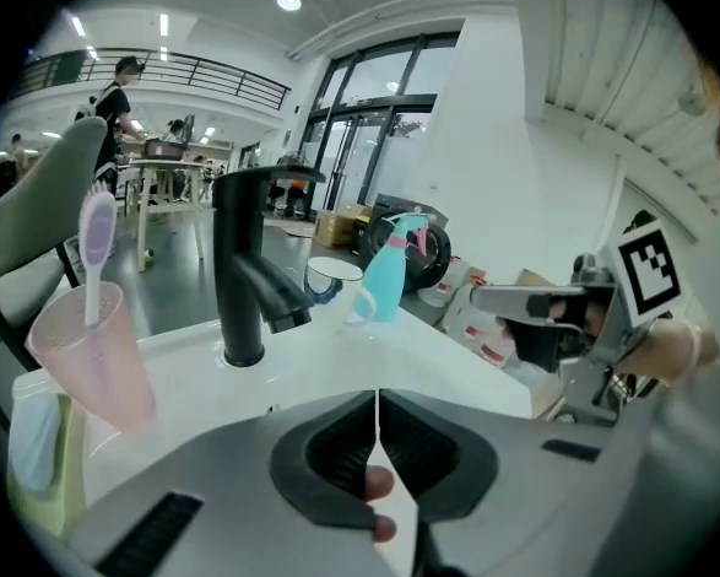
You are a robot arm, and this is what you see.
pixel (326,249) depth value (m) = 2.45
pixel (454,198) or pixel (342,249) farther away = pixel (342,249)
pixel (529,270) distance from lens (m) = 1.50
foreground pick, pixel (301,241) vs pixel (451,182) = pixel (451,182)
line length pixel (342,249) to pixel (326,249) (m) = 0.26
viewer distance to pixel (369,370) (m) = 0.24
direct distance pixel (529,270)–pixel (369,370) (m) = 2.19
